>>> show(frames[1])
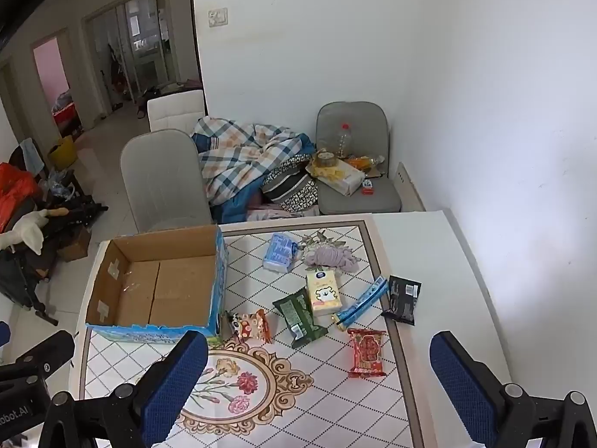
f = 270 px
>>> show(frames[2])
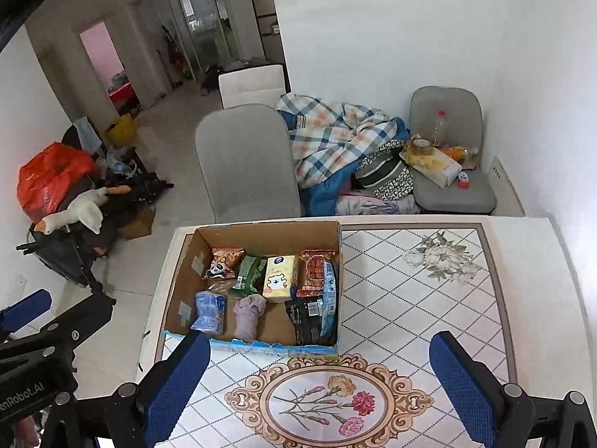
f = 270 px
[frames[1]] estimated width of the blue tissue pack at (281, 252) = 7 cm
